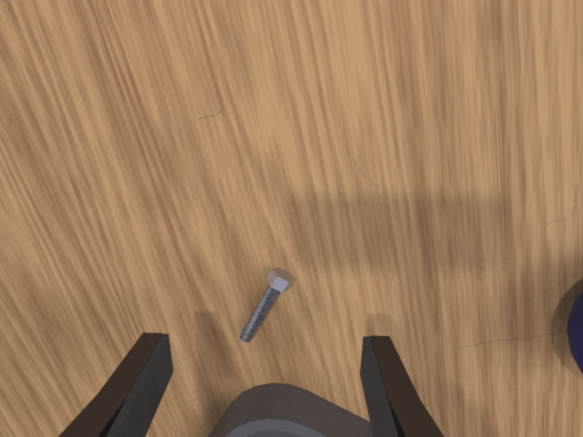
Prompt: How far back from the lens is the point at x=174, y=155?
A: 0.274 meters
B: 0.077 meters
C: 0.516 meters
D: 0.145 meters
Response: D

Prompt: What's the range from the camera to the bolt located at x=277, y=285?
A: 0.255 meters
B: 0.152 meters
C: 0.054 meters
D: 0.091 meters
Response: B

Prompt: distance from camera to the point at x=82, y=381?
A: 0.765 meters
B: 1.555 meters
C: 0.376 meters
D: 0.185 meters
Response: D

Prompt: Need depth of the point at x=229, y=62 from the camera.
A: 0.032 meters
B: 0.083 meters
C: 0.133 meters
D: 0.052 meters
Response: C

Prompt: I need to know: is the point at x=461, y=249 over 0.3 meters from the camera?
A: No
B: Yes
Response: A

Prompt: Distance of the point at x=542, y=277 from the lens?
A: 0.325 meters
B: 0.156 meters
C: 1.411 meters
D: 0.677 meters
Response: B

Prompt: Which one is less deep in the scene, the point at x=459, y=149 or the point at x=295, y=346?
A: the point at x=295, y=346
B: the point at x=459, y=149
Response: B

